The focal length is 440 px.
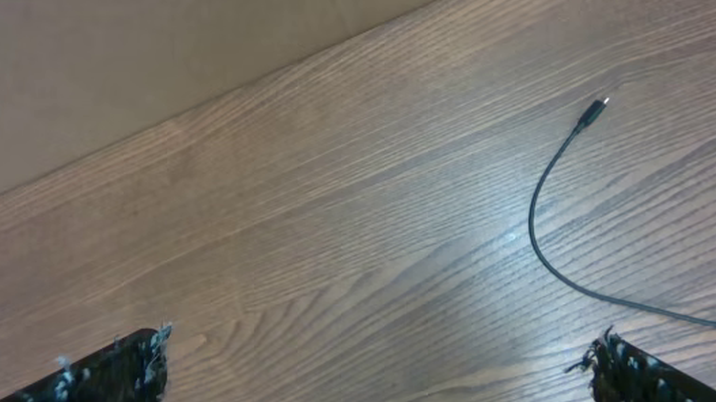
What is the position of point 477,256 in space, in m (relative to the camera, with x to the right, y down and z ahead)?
(0.114, 0.052, 0.414)

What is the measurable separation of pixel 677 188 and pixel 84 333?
62.6 cm

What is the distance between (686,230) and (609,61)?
177mm

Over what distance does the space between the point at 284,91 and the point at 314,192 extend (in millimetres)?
127

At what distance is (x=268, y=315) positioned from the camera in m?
0.46

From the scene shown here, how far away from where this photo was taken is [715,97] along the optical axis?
1.276 feet

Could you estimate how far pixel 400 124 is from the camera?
46.5 cm

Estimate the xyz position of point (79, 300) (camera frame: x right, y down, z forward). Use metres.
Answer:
(-0.315, 0.113, 0.518)

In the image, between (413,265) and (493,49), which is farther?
(493,49)

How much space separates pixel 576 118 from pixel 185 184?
1.399ft

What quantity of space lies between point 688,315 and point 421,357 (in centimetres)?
23.3

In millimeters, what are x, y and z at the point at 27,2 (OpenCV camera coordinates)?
(-259, -157, 362)

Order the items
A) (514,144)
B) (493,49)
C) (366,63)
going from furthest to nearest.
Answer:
(366,63), (493,49), (514,144)

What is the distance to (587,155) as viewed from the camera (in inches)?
16.06

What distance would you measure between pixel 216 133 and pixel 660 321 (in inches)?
19.20

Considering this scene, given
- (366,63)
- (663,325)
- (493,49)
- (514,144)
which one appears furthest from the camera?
(366,63)

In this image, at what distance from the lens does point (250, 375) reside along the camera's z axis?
446mm

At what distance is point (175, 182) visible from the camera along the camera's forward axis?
52.0 cm

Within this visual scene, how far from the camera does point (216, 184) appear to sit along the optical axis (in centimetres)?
50.6

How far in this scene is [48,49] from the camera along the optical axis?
40.7 cm

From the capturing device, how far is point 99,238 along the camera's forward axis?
530mm

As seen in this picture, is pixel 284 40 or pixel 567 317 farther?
pixel 284 40

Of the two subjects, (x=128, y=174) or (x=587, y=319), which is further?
(x=128, y=174)
